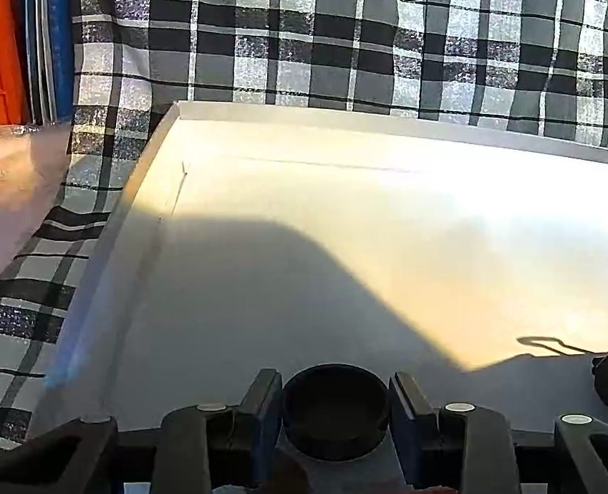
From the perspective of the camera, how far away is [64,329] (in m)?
0.149

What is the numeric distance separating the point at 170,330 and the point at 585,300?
0.180 metres

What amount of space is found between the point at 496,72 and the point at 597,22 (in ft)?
0.252

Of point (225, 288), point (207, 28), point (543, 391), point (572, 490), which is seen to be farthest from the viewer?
point (207, 28)

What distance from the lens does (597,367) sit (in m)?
0.177

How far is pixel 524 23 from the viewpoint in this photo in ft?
0.867

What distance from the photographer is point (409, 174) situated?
0.901 feet

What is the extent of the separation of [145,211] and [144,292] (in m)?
0.035

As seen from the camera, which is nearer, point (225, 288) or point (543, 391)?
point (543, 391)

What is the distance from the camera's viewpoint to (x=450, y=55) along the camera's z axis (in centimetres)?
27.2

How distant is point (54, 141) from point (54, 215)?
0.078m

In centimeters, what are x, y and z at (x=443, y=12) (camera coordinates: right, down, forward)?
(7.5, -12.8, 26.5)

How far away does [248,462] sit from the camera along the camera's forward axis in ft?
0.310

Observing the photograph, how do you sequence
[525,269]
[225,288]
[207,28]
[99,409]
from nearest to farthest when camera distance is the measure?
[99,409] → [225,288] → [525,269] → [207,28]

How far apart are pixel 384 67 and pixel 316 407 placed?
0.182 meters

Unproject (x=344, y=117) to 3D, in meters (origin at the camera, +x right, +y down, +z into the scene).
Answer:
(0.020, -0.065, 0.263)

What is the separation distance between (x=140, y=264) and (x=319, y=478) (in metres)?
0.109

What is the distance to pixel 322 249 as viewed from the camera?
0.758 ft

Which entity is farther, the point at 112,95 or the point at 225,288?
the point at 112,95

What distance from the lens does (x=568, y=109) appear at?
0.277 metres

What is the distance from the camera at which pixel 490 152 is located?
0.881 ft

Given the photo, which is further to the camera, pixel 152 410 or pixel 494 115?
pixel 494 115

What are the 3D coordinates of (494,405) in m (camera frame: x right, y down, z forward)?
(0.067, 0.056, 0.176)
